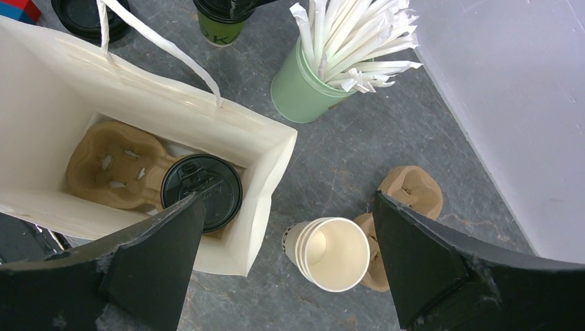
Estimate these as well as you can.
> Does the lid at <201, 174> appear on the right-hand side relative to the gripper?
Nope.
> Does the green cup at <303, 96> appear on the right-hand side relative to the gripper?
Yep.
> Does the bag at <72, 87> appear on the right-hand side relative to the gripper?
Nope.
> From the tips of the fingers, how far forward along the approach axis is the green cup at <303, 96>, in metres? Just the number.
0.264
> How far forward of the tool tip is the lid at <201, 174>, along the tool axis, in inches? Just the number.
4.8
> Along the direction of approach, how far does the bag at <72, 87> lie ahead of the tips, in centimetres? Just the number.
16.9
